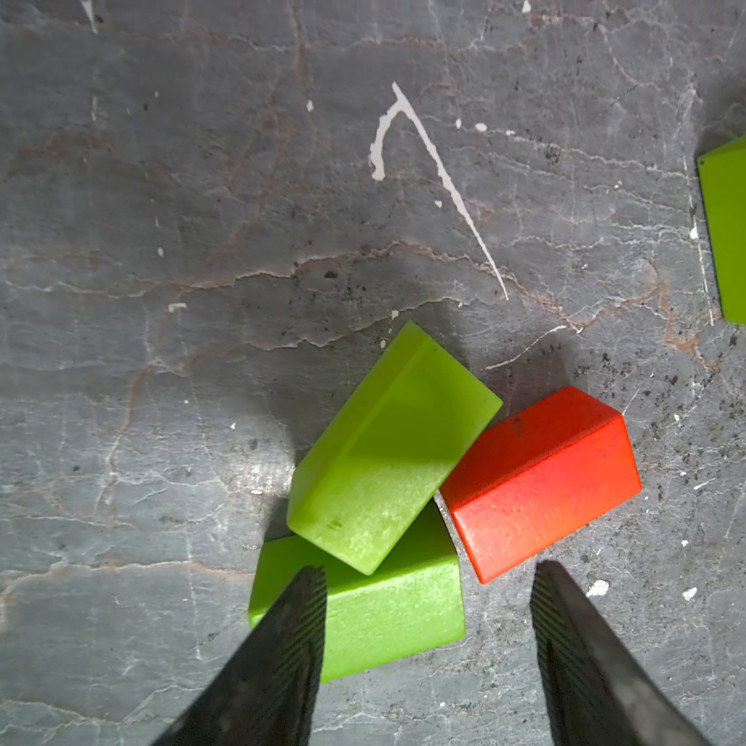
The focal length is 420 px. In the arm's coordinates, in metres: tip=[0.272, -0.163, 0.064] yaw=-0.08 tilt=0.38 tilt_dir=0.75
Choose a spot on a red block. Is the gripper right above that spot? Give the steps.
Red block: pixel (549, 470)
Spot straight below the gripper: (407, 534)
Error right in the picture ≈ 0.043 m
Error up in the picture ≈ 0.013 m
Picture right, in the arm's axes = (cos(yaw), sin(yaw)) = (cos(-0.08), sin(-0.08)) = (0.997, -0.080)
Picture up, in the arm's axes = (-sin(yaw), cos(yaw)) = (0.080, 0.997)
Move = error right × picture right + error up × picture up = 0.043 × (0.997, -0.080) + 0.013 × (0.080, 0.997) = (0.044, 0.010) m
New position = tip + move = (0.272, -0.163) + (0.044, 0.010) = (0.316, -0.153) m
Distance to move = √(0.044² + 0.010²) = 0.045 m
Lined up (within 0.02 m)? 0.045 ≥ 0.02, so no
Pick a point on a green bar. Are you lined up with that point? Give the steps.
Green bar: pixel (395, 612)
Spot straight below the gripper: (407, 534)
Error right in the picture ≈ -0.004 m
Error up in the picture ≈ -0.024 m
Picture right, in the arm's axes = (cos(yaw), sin(yaw)) = (cos(-0.08), sin(-0.08)) = (0.997, -0.080)
Picture up, in the arm's axes = (-sin(yaw), cos(yaw)) = (0.080, 0.997)
Move = error right × picture right + error up × picture up = -0.004 × (0.997, -0.080) + (-0.024) × (0.080, 0.997) = (-0.006, -0.024) m
New position = tip + move = (0.272, -0.163) + (-0.006, -0.024) = (0.266, -0.187) m
Distance to move = √((-0.006)² + (-0.024)²) = 0.025 m
Lined up (within 0.02 m)? 0.025 ≥ 0.02, so no
